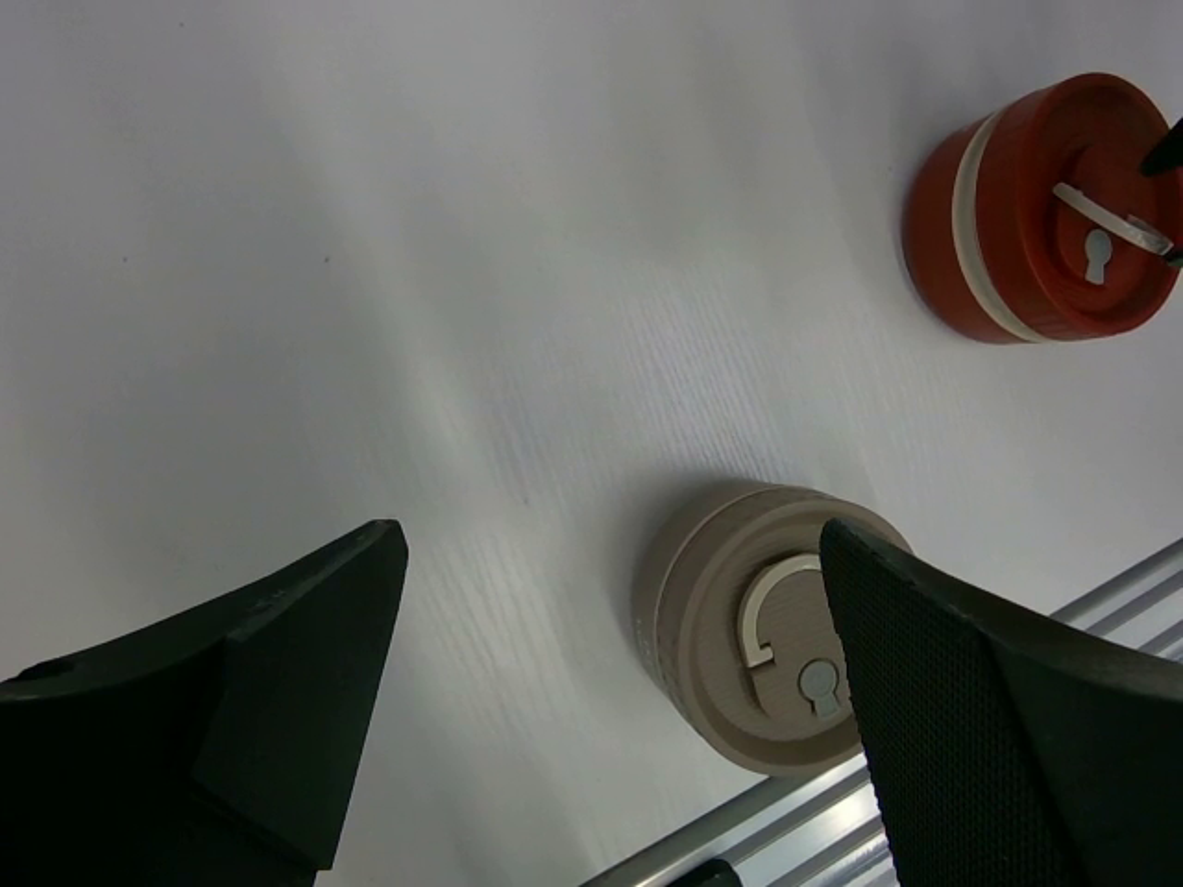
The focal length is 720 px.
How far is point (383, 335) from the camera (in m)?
0.293
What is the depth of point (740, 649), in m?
0.281
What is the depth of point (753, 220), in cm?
33.8
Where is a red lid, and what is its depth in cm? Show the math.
Location: (1085, 130)
Edge pixels: (1079, 76), (1079, 337)
Span in the image = 337 - 76 = 261 px
Actual span: about 11.1 cm
Distance = focal length * actual span / span in the image = 720 * 11.1 / 261 = 30.6 cm
